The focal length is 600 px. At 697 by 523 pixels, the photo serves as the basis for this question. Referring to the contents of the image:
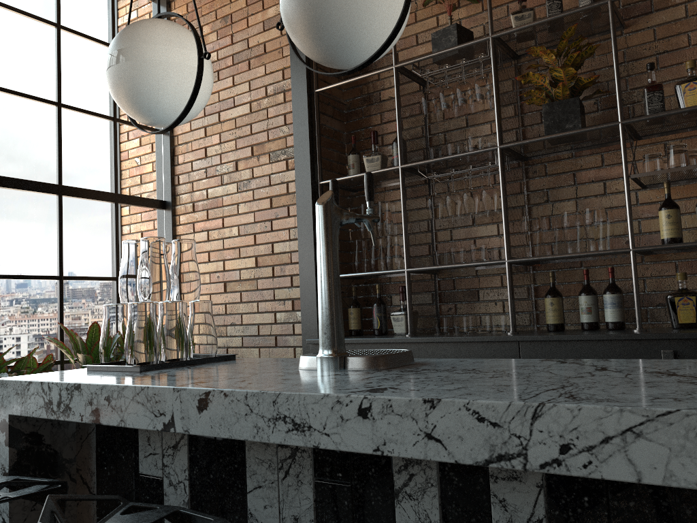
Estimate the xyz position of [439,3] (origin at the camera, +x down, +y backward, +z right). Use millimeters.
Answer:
(-1549, -3630, 546)

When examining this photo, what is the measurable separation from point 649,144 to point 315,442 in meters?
2.57

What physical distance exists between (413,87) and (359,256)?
1.04m

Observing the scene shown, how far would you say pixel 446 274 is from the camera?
3.53 meters

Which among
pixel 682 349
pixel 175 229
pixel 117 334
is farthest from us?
pixel 175 229

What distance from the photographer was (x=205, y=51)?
1.84 meters

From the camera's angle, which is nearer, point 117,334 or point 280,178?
point 117,334

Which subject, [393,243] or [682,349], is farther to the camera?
[393,243]

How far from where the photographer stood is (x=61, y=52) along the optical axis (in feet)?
12.4

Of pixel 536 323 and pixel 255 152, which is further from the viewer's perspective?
pixel 255 152

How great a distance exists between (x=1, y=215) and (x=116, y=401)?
8.06ft

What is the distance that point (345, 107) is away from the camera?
400 centimetres

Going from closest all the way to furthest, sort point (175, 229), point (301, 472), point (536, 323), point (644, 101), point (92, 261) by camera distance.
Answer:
point (301, 472) → point (644, 101) → point (536, 323) → point (92, 261) → point (175, 229)

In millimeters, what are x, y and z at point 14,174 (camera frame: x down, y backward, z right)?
(-500, -3480, -1925)

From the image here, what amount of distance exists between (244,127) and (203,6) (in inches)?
39.4

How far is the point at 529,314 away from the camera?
3.14 metres

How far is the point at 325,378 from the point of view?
1.37 meters

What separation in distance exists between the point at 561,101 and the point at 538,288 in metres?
0.97

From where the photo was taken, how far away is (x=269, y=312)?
12.4ft

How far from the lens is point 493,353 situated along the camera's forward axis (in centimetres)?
286

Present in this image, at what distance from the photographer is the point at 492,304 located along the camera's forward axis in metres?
3.37

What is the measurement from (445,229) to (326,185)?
0.77 metres

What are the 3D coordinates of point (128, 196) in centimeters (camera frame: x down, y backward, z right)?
(-44, -408, -148)
